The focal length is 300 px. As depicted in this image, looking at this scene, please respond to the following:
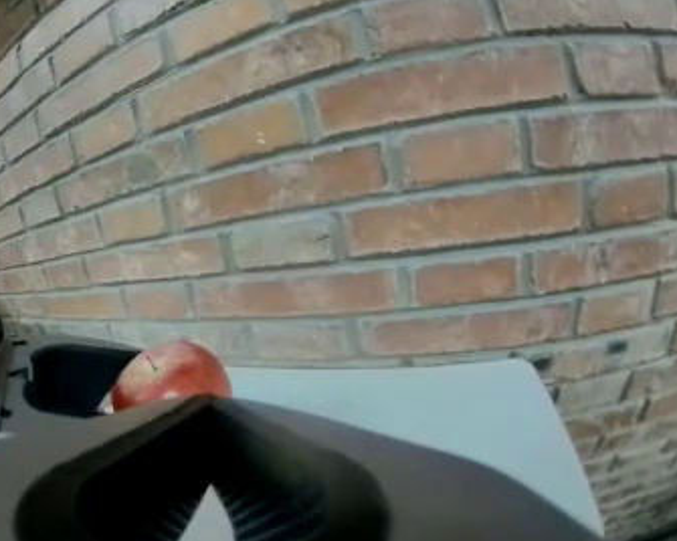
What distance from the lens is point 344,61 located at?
0.24 metres

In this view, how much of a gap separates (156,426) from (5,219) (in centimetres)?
57.6

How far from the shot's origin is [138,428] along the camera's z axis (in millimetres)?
68

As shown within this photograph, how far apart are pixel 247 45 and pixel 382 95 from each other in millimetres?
130

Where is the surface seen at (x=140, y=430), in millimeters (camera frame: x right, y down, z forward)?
(-51, 46, 67)

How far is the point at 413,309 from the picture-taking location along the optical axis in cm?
32.2

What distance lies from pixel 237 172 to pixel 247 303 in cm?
14.7

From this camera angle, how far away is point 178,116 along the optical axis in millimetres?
255

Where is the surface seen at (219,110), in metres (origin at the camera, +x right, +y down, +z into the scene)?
(-0.105, -0.155, 0.254)

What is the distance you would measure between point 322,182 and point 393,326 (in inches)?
6.42

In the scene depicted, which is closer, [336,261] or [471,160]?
[471,160]

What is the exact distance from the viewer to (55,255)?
0.33m

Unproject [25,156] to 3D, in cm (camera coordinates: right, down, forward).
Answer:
(-43.9, -17.0, 26.9)

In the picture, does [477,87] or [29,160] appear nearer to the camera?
[477,87]

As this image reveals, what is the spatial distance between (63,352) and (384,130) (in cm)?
31.1

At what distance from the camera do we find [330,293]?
322mm

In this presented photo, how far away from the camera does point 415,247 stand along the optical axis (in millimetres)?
298

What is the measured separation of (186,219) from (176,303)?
0.383 feet

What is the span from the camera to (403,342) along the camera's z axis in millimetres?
339

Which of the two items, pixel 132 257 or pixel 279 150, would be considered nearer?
pixel 279 150

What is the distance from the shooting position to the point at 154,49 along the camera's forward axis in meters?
0.23
